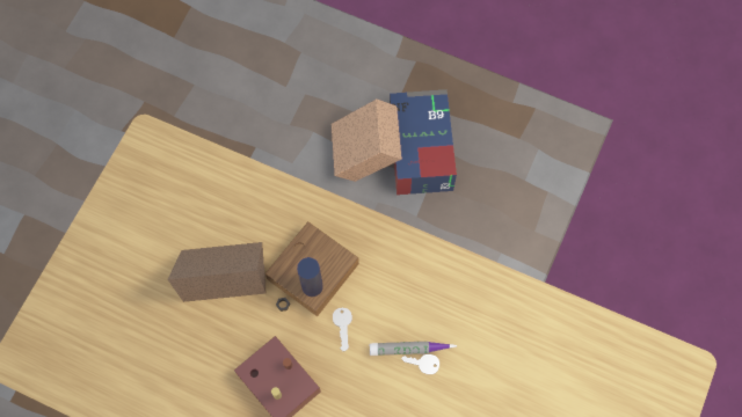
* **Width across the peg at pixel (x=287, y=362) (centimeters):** 0.9 centimeters
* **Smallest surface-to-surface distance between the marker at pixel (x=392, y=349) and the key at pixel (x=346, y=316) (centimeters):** 2.2 centimeters
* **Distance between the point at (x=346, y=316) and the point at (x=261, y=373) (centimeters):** 10.8 centimeters
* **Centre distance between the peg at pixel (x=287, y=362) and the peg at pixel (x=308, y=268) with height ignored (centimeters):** 8.6 centimeters
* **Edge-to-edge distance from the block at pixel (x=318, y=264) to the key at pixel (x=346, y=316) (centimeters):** 1.1 centimeters
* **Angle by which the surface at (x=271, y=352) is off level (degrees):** 0 degrees
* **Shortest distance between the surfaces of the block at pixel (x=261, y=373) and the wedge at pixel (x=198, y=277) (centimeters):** 5.3 centimeters
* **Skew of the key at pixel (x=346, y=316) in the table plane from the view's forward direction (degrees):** 3 degrees
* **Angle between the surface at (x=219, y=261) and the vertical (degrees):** 35 degrees
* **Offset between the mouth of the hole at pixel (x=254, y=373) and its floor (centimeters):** 1.1 centimeters
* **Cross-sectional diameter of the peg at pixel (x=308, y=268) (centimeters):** 2.2 centimeters
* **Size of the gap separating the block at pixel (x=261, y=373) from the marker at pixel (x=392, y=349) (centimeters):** 6.2 centimeters
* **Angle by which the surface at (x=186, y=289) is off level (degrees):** 90 degrees
